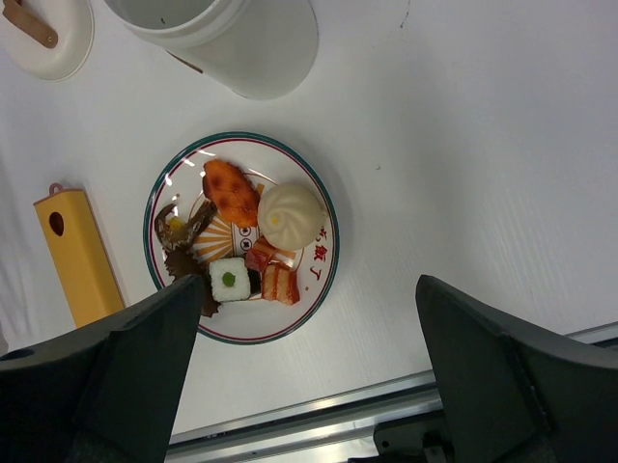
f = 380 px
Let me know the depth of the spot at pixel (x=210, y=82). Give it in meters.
roughly 0.370 m

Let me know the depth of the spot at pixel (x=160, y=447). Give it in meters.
roughly 0.109 m

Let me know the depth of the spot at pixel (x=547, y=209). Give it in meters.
roughly 0.306 m

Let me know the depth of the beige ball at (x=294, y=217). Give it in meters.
roughly 0.314 m

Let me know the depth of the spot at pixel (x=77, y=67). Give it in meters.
roughly 0.405 m

